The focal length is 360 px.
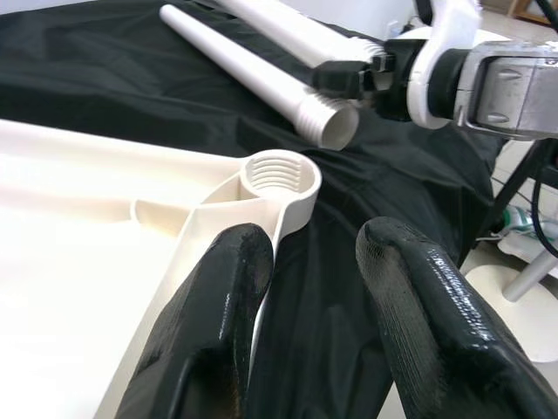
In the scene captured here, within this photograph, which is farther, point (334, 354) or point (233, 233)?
point (334, 354)

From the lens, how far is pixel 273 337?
0.625ft

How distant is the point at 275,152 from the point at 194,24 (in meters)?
0.278

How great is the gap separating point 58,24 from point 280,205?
405 mm

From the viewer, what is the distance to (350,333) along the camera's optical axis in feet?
0.654

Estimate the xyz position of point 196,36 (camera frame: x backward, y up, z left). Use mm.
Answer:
(-408, 200, 100)

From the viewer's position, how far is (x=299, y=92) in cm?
29.1

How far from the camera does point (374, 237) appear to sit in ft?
0.298

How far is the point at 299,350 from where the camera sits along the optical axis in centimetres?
18.8

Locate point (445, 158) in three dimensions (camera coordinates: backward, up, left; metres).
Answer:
(-0.333, 0.048, -0.153)

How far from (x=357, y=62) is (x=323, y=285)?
152 mm

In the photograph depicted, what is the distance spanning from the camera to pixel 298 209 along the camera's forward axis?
22.7cm

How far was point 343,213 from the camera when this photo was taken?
260 millimetres

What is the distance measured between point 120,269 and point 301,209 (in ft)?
0.368

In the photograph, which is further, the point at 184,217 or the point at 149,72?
the point at 149,72

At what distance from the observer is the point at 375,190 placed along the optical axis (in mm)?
277

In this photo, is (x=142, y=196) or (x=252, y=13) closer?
(x=142, y=196)

